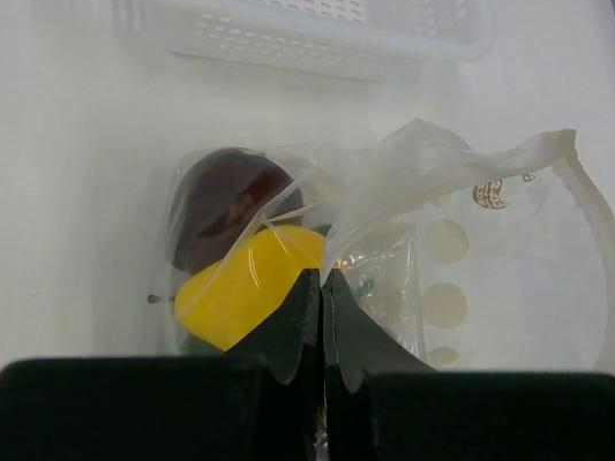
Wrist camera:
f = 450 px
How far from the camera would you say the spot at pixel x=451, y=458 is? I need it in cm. 3.0 centimeters
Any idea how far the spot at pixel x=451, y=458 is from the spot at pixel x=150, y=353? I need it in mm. 277 millimeters
